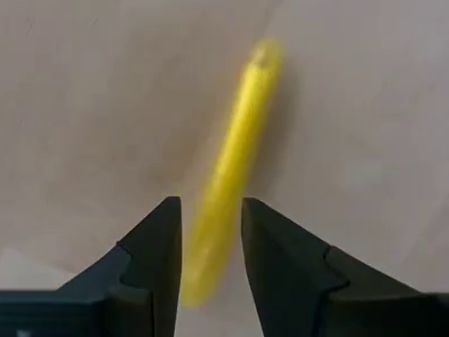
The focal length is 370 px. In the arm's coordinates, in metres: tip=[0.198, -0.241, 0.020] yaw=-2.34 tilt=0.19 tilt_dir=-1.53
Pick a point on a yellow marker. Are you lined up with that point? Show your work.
Yellow marker: at (232, 150)
Spot straight below the gripper: (205, 198)
Error right in the picture ≈ 0.009 m
Error up in the picture ≈ 0.017 m
Picture right, in the arm's axes = (cos(yaw), sin(yaw)) = (cos(-2.34), sin(-2.34)) = (-0.696, -0.718)
Picture up, in the arm's axes = (-sin(yaw), cos(yaw)) = (0.718, -0.696)
Move = error right · picture right + error up · picture up = 0.009 · (-0.696, -0.718) + 0.017 · (0.718, -0.696) = (0.006, -0.018) m
New position = tip + move = (0.198, -0.241) + (0.006, -0.018) = (0.204, -0.259) m
Length of the move = √(0.006² + (-0.018)²) = 0.019 m
Lined up (within 0.02 m)? 0.019 < 0.02, so yes
